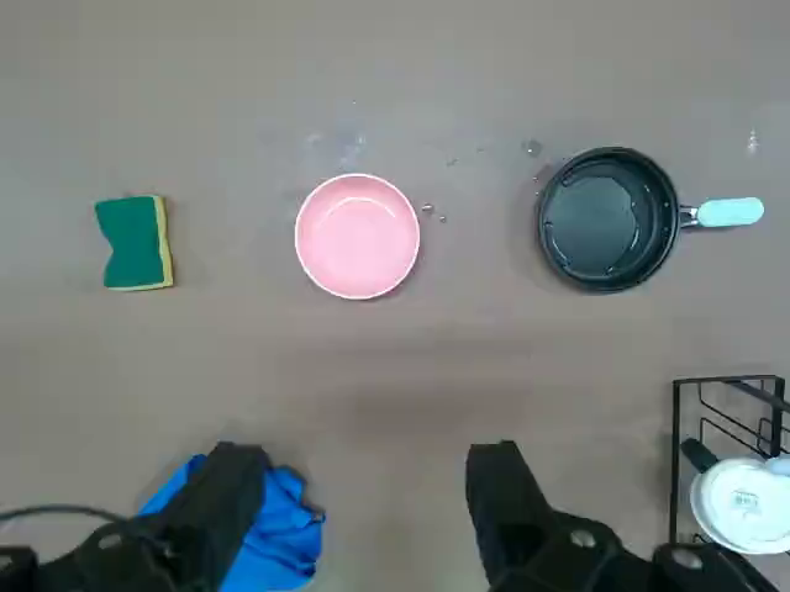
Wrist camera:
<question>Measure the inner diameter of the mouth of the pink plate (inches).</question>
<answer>5</answer>
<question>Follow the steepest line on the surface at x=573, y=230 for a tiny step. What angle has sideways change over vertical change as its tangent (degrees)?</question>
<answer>87</answer>
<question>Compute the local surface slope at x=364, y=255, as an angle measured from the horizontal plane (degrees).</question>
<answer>6</answer>
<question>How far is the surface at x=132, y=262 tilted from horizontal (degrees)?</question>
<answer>5</answer>
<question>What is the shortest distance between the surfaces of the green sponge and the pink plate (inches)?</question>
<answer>6</answer>
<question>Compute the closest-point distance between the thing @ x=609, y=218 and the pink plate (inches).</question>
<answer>5</answer>
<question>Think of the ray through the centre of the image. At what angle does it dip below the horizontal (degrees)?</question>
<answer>84</answer>
